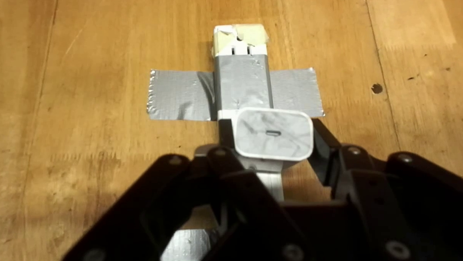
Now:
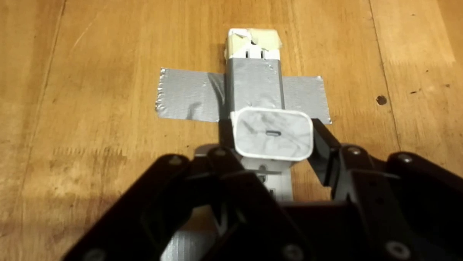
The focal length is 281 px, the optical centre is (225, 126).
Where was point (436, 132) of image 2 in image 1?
[435, 119]
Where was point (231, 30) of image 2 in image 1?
[216, 27]
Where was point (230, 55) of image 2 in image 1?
[216, 53]
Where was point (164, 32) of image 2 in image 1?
[153, 33]
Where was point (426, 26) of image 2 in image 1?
[424, 7]
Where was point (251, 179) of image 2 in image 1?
on the gripper
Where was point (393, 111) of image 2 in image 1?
[390, 99]
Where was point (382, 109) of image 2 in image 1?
[377, 97]
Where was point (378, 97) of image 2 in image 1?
[374, 85]
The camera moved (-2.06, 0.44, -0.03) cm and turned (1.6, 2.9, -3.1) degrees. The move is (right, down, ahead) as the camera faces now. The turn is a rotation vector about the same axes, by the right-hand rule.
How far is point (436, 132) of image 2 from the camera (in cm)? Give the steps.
Same point in image 1: (435, 119)
Lens distortion: small
Without the rotation = (435, 119) rotated by (-1.6, -2.9, 3.1) degrees = (414, 138)
Disparity in x = 414 - 436 = -22 px
Pixels from centre = 414 - 225 = 189 px
Depth = (focal length * move right - pixels from centre * move ahead) / disparity = (281 * (-2.06) - 189 * (-0.03)) / (-22) = (-578.86 - (-5.67)) / (-22) = -573.19 / (-22) = 26.1 cm
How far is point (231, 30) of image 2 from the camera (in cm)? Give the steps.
Same point in image 1: (216, 27)
Lens distortion: small
Without the rotation = (216, 27) rotated by (-1.6, -2.9, 3.1) degrees = (207, 35)
Disparity in x = 207 - 231 = -24 px
Pixels from centre = 207 - 225 = -18 px
Depth = (focal length * move right - pixels from centre * move ahead) / disparity = (281 * (-2.06) - (-18) * (-0.03)) / (-24) = (-578.86 - 0.54) / (-24) = -579.4 / (-24) = 24.1 cm
